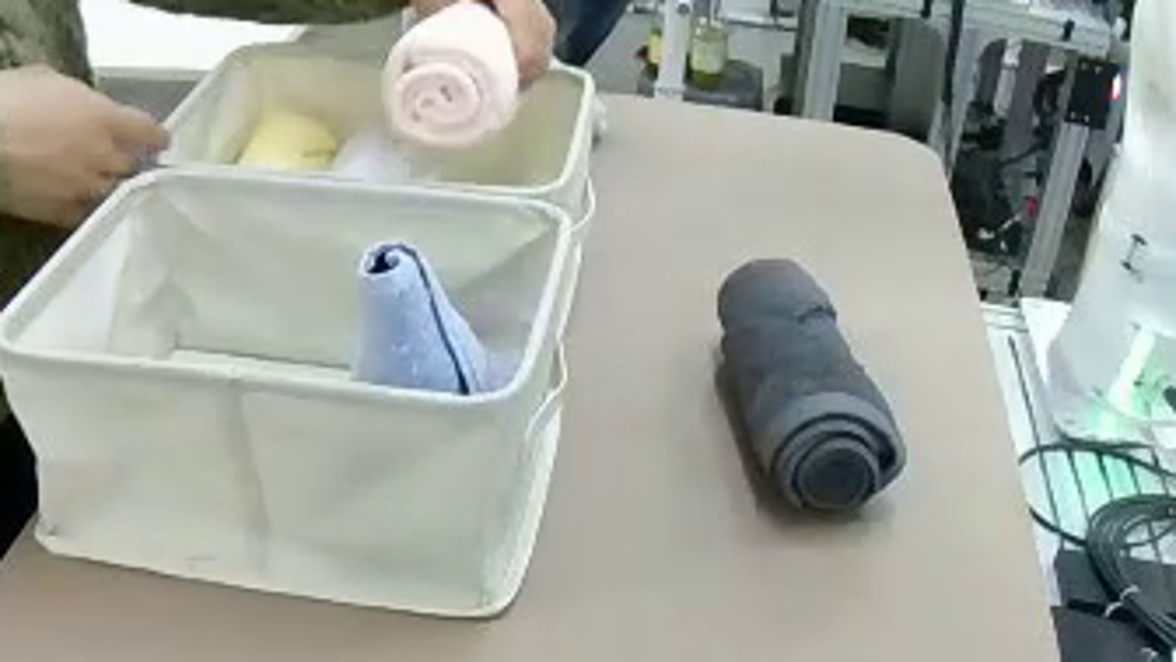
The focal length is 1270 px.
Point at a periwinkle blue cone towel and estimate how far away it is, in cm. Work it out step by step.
Position in the image: (421, 345)
Opposite edges: (420, 392), (429, 262)
Span in pixels = sqrt((429 - 420)^2 + (392 - 262)^2) = 130 px
Actual span: about 6.2 cm
Depth = focal length * actual span / span in pixels = 1270 * 6.2 / 130 = 60.6 cm
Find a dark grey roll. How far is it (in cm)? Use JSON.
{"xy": [820, 432], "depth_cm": 70.1}
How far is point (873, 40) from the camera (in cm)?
368.1
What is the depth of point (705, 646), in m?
0.660
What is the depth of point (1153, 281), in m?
1.010
